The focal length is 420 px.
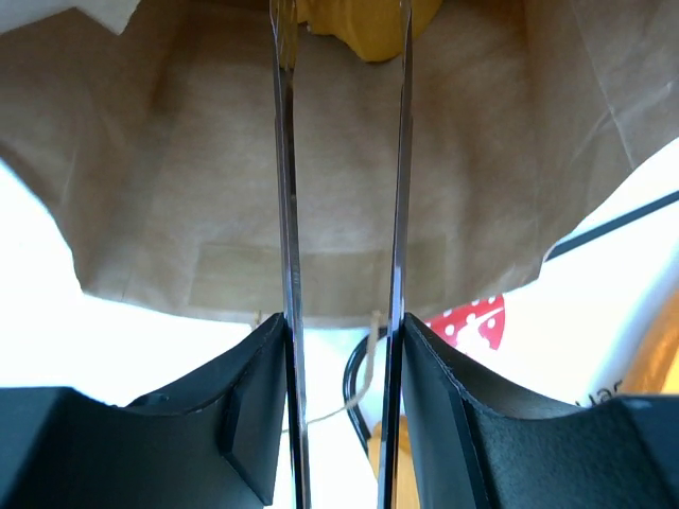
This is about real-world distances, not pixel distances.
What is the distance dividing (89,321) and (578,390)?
1.179 ft

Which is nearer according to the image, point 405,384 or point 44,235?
point 405,384

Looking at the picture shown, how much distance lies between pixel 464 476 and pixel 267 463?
0.191 feet

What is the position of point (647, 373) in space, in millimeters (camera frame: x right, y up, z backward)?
(173, -65, -238)

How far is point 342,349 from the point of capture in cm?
29.6

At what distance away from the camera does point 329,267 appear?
9.93 inches

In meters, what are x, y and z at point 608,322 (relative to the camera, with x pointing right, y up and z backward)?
(0.175, -0.042, -0.278)

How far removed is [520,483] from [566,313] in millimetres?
259

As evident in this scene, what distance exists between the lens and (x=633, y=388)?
24.4 centimetres

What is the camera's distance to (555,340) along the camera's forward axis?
0.922 ft

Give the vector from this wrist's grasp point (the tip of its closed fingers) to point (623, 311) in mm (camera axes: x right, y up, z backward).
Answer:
(187, -16, -129)

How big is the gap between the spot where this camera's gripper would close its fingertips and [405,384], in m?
0.033

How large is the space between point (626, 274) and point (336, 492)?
0.814ft

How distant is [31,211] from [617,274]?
1.472ft

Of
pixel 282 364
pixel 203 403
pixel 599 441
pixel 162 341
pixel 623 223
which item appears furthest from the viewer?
pixel 162 341

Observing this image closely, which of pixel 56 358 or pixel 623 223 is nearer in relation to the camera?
pixel 623 223

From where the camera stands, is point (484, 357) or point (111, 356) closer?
point (484, 357)

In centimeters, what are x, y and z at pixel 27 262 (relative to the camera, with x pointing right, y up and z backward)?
(-25.9, -0.1, -33.2)

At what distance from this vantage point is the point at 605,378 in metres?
0.275

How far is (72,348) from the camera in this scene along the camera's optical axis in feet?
1.049

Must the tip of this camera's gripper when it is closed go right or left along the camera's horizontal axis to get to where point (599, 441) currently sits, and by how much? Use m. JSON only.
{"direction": "right", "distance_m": 0.026}

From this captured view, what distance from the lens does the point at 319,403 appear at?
0.967 feet

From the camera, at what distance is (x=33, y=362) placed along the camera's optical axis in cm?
32.2

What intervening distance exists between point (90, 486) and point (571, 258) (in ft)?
0.998

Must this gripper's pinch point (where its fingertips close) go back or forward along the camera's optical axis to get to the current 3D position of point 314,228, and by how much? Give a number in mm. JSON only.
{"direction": "forward", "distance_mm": 105}

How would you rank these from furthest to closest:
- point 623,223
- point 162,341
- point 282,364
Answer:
1. point 162,341
2. point 623,223
3. point 282,364

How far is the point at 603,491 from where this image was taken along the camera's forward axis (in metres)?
0.041
